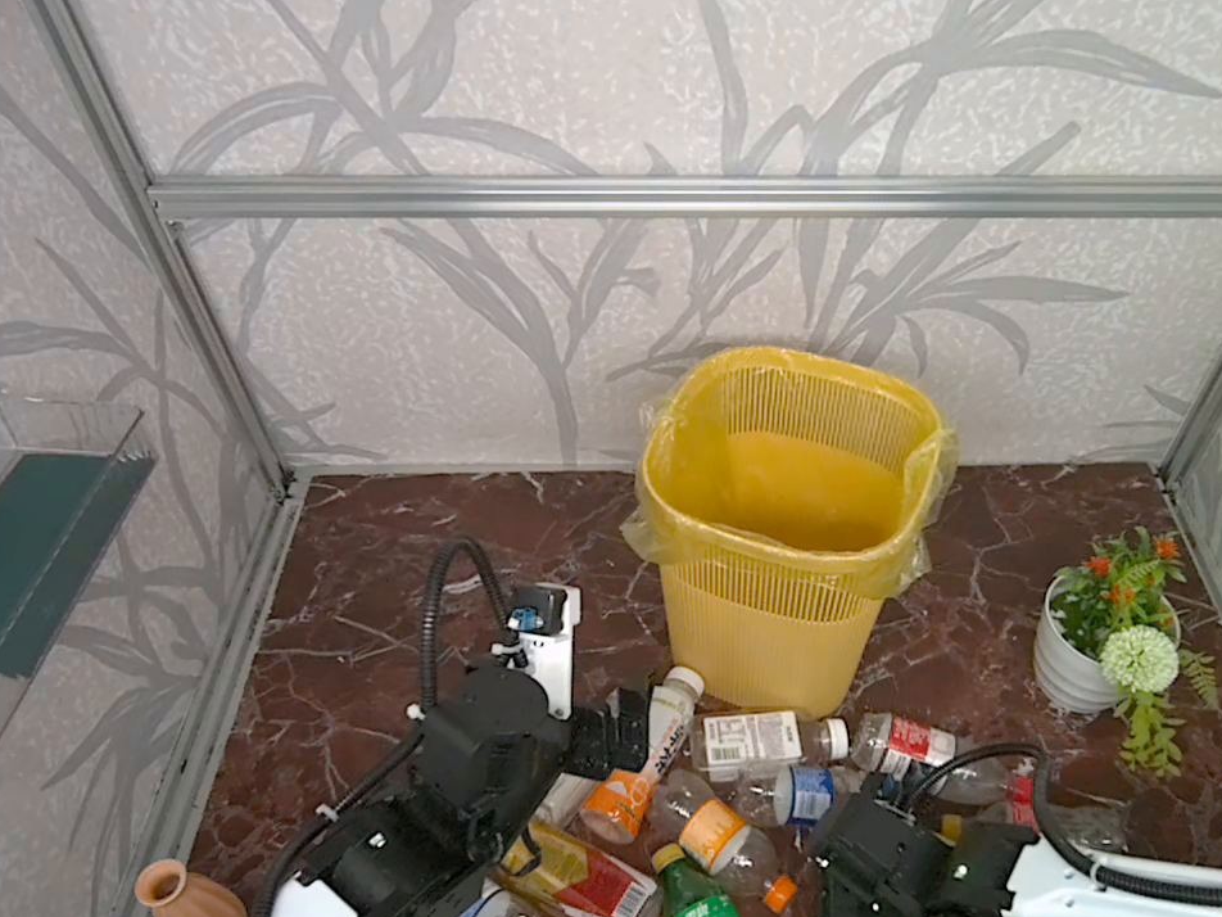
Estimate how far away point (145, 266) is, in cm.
98.8
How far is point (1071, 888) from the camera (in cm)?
56.1
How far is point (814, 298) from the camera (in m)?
1.084
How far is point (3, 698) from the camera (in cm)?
63.0
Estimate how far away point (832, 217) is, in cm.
101.0
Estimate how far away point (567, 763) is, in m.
0.661
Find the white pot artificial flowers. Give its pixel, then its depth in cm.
(1109, 627), 90.5 cm
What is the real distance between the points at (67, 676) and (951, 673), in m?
0.883
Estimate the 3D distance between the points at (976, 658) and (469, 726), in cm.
67.8
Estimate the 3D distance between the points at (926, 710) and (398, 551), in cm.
64.8
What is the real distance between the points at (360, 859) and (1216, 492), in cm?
111.6
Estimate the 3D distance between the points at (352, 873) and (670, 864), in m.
0.388
